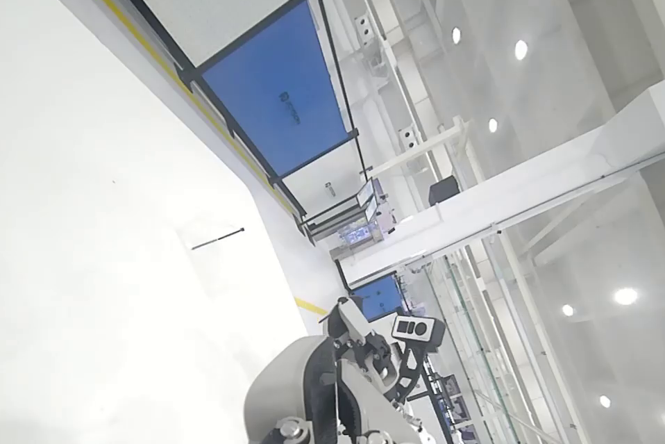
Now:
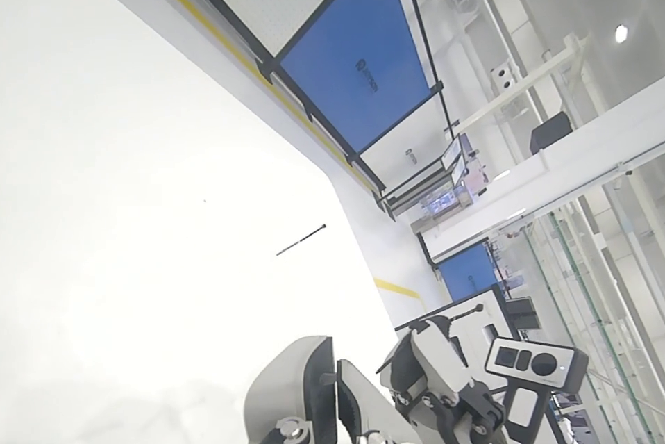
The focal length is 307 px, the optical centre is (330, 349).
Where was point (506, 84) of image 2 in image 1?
[410, 144]
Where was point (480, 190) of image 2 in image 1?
[390, 229]
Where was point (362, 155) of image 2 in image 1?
[283, 179]
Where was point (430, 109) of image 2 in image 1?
[347, 151]
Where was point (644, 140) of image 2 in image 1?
[507, 207]
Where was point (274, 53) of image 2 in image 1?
[196, 64]
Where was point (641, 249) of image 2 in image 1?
[509, 293]
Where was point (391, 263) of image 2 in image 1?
[311, 285]
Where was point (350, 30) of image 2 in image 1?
[277, 65]
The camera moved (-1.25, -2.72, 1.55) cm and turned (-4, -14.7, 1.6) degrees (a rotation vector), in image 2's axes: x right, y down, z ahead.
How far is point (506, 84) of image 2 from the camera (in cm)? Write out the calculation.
Same point in image 1: (410, 144)
Lens distortion: small
With the camera's turn undone = (410, 144) rotated by (4, 14.7, -1.6) degrees = (502, 82)
Disparity in x = 502 - 506 = -4 px, too small to triangulate
Depth: about 342.4 cm
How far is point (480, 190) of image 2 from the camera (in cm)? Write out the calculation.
Same point in image 1: (390, 229)
Lens distortion: small
With the camera's turn undone = (390, 229) rotated by (4, 14.7, -1.6) degrees = (477, 188)
Disparity in x = 477 - 480 = -3 px, too small to triangulate
Depth: about 290.8 cm
